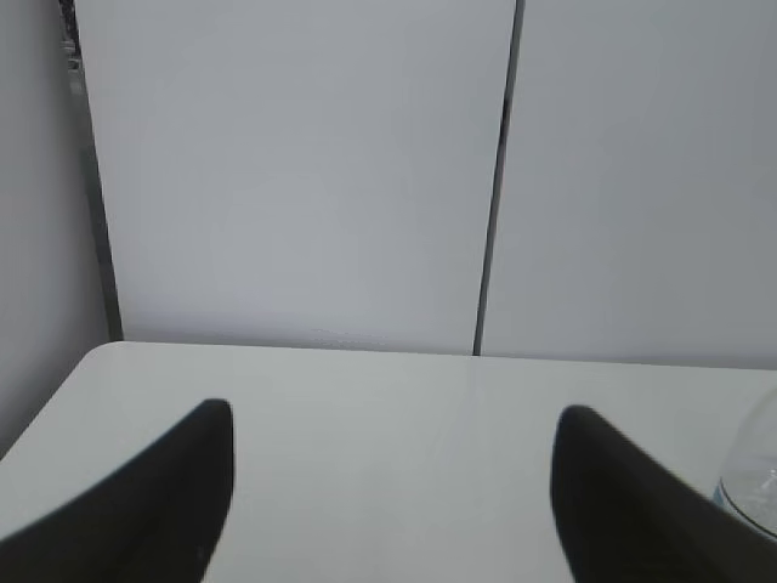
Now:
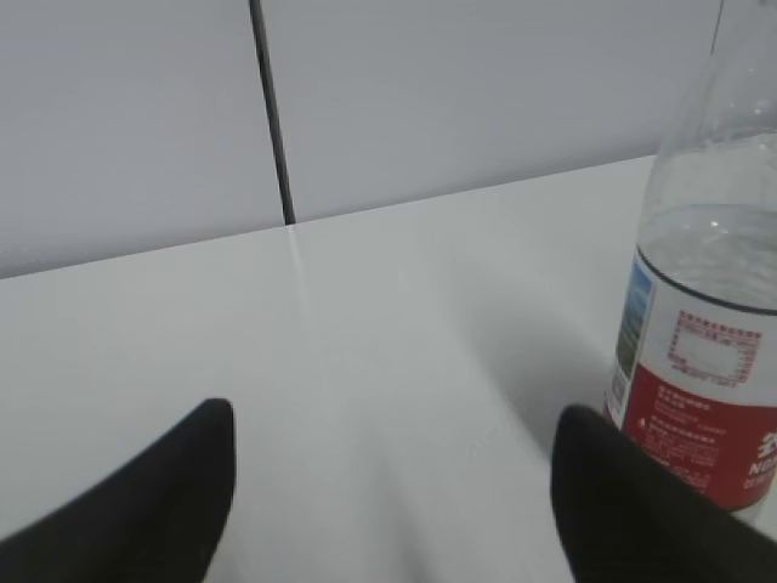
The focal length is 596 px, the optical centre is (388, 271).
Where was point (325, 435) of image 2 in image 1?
[491, 531]
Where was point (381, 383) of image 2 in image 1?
[533, 505]
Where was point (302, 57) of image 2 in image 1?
[516, 247]
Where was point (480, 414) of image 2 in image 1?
hidden
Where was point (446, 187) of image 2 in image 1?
[606, 353]
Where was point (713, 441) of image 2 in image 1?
out of view
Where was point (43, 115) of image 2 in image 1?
[340, 259]
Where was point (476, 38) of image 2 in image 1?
[653, 251]
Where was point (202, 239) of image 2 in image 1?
[413, 354]
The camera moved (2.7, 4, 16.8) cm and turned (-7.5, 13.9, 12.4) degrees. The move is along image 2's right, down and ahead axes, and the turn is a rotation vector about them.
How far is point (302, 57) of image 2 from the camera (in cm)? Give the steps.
Match in image 1: (516, 247)
Lens distortion: small
Without the rotation = (516, 247) rotated by (7.5, -13.9, -12.4) degrees = (355, 158)
Shift in y = 158 - 57 = 101 px
Pixels from centre = 158 - 271 = -113 px
Depth = (focal length * move down - pixels from centre * move ahead) / shift = (596 * 4 - (-113) * 16.8) / 101 = (2384 - (-1898.4)) / 101 = 4282.4 / 101 = 42.4 cm
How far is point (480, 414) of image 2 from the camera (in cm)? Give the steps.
Match in image 1: hidden, so can't triangulate
Depth ~ 29.1 cm
